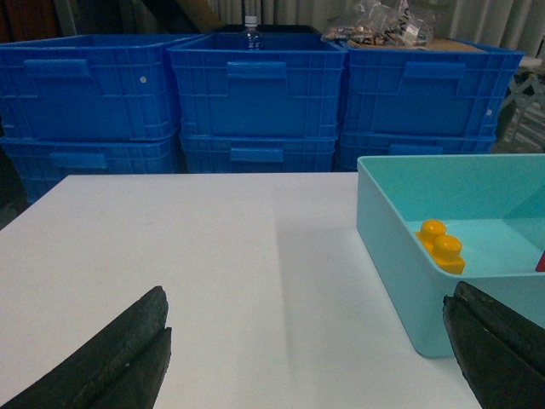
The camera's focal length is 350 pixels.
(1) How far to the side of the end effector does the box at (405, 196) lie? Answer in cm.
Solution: The side offset from the fingertips to the box at (405, 196) works out to 16.5 cm to the right.
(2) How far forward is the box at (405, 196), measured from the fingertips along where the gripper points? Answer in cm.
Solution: The forward distance from the fingertips along the tool axis to the box at (405, 196) is 34.0 cm.
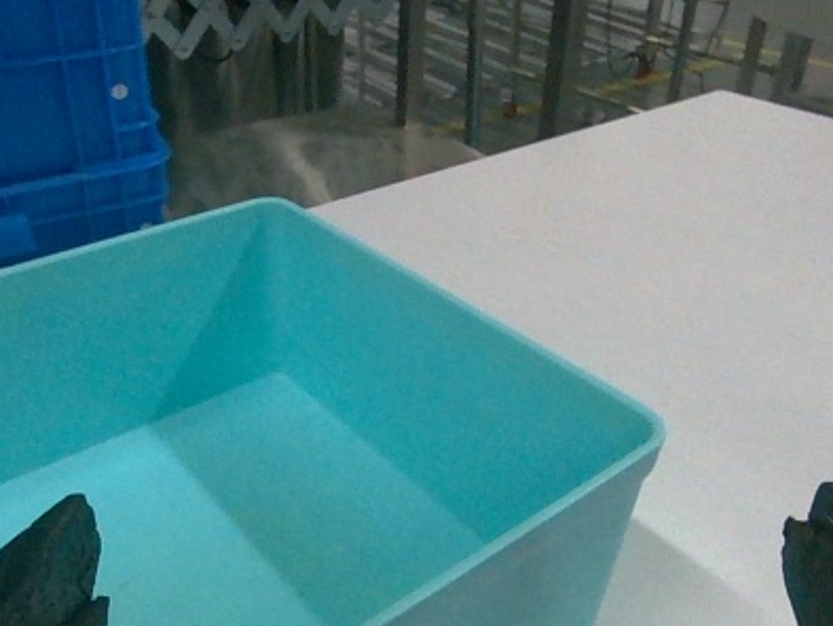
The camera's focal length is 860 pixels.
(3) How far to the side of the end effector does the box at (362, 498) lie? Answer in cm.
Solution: The side offset from the fingertips to the box at (362, 498) works out to 1.4 cm to the left.
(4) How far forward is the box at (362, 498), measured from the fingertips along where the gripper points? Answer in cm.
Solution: The forward distance from the fingertips along the tool axis to the box at (362, 498) is 20.9 cm.
